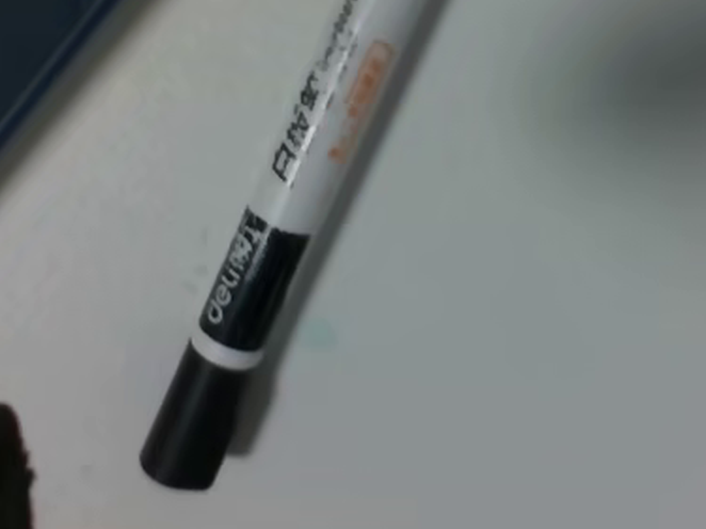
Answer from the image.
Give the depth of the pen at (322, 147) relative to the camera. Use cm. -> Approximately 21.2 centimeters.
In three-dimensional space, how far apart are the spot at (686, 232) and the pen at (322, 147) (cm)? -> 7.6 centimeters
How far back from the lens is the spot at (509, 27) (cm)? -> Somewhere near 21.4 centimeters.
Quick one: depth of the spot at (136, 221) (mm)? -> I'd say 237 millimeters.
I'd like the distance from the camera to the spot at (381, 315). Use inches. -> Roughly 9.5 inches.
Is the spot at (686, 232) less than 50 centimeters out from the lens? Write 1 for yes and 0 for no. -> 1
